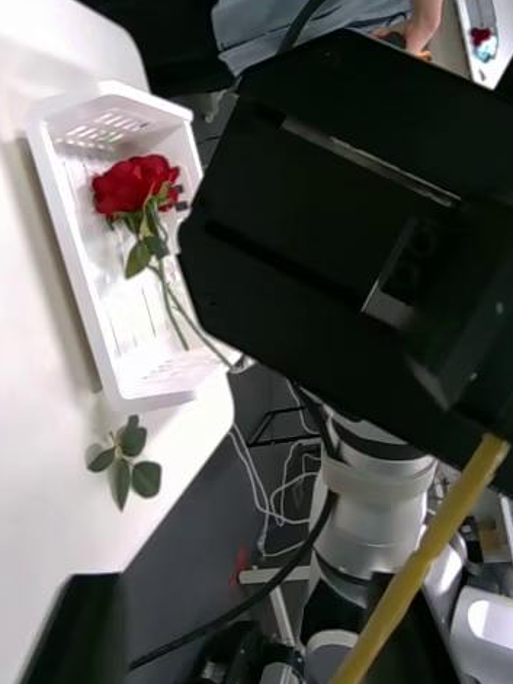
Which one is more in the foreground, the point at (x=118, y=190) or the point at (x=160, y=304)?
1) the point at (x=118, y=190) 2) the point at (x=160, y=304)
1
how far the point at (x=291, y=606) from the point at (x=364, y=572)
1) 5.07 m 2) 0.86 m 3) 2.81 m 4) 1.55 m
3
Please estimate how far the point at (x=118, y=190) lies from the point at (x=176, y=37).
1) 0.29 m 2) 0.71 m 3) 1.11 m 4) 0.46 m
2
